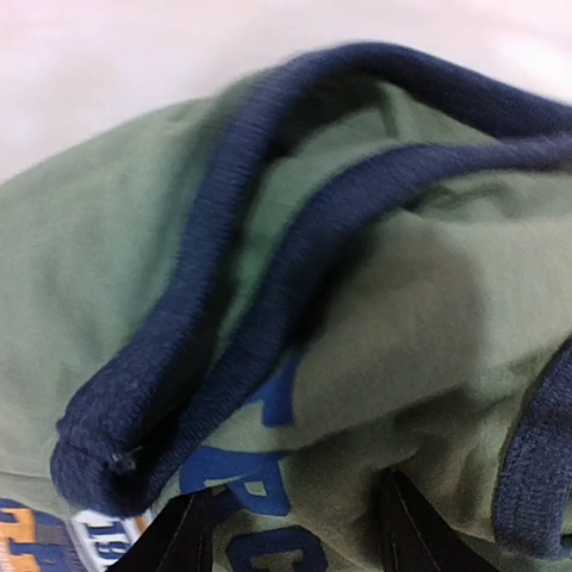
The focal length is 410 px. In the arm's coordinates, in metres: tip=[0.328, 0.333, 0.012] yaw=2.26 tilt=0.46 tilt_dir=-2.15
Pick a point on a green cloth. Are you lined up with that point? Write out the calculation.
Green cloth: pixel (459, 292)
Spot straight below the gripper: (295, 494)
Offset right in the image ≈ 0.036 m
Offset up in the image ≈ 0.050 m
Image right, in the arm's axes = (cos(yaw), sin(yaw)) = (cos(2.26), sin(2.26)) = (-0.636, 0.772)
Image up, in the arm's axes = (-sin(yaw), cos(yaw)) = (-0.772, -0.636)
Move = offset right × image right + offset up × image up = 0.036 × (-0.636, 0.772) + 0.050 × (-0.772, -0.636) = (-0.061, -0.004) m
Target = tip + move = (0.328, 0.333) + (-0.061, -0.004) = (0.267, 0.329) m
Distance to move = √((-0.061)² + (-0.004)²) = 0.061 m
Lined up (within 0.02 m)? 0.061 ≥ 0.02, so no
